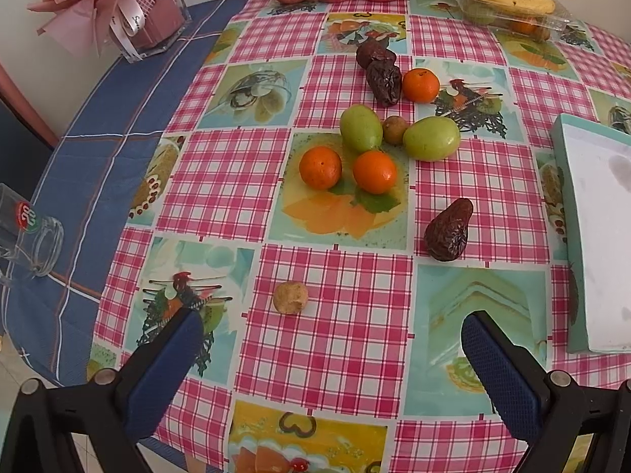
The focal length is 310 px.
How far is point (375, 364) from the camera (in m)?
0.202
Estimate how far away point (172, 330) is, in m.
0.083
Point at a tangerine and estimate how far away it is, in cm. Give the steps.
Pixel: (320, 165)
Edges: (320, 146), (320, 189)
Size in pixels = 189 - 146 = 43 px
Physical size ≈ 3.7 cm
Depth = focal length × physical size / size in pixels = 310 × 3.7 / 43 = 26.7 cm
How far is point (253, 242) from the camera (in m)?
0.259
